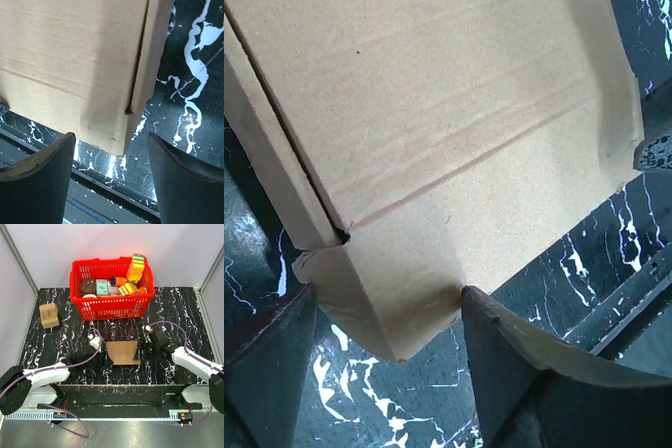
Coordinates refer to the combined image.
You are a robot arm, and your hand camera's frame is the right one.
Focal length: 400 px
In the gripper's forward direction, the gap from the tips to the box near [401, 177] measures 0.8 in.
